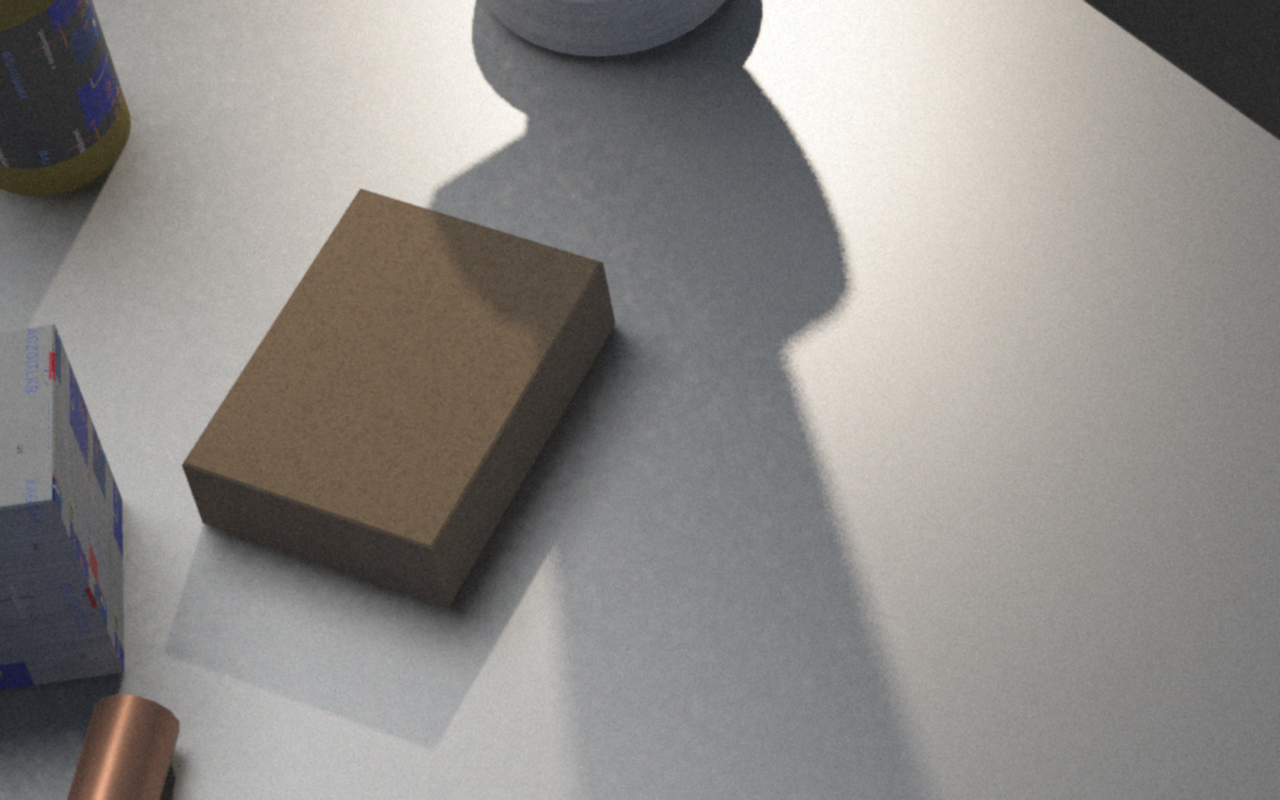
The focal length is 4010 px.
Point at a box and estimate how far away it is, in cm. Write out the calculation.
Location: (401, 396)
Edges: (302, 557), (495, 229)
Apparent size = sqrt((495 - 302)^2 + (557 - 229)^2) = 381 px
Actual size: about 12.5 cm
Depth = focal length * actual size / apparent size = 4010 * 12.5 / 381 = 131.6 cm
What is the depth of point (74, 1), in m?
1.322
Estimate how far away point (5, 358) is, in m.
1.210
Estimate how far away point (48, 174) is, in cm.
136.4
